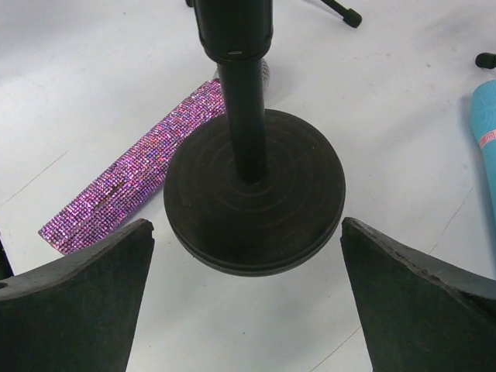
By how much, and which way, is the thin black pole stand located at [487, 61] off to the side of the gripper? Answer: 10.8 inches to the right
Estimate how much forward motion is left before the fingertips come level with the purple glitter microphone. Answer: around 2.3 inches
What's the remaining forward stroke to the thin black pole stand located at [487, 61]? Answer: around 10.5 inches
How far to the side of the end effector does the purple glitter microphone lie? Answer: 4.0 inches to the left
